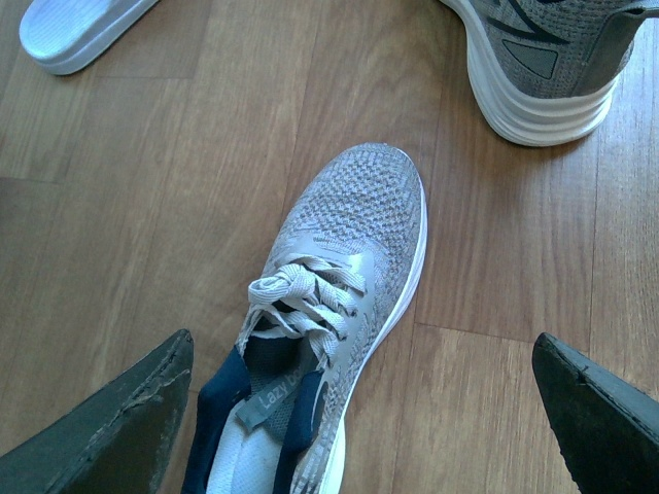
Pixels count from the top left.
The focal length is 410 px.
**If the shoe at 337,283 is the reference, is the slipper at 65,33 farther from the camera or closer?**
Farther

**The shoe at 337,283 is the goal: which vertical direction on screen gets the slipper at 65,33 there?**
Down

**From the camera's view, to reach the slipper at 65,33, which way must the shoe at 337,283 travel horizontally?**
Left

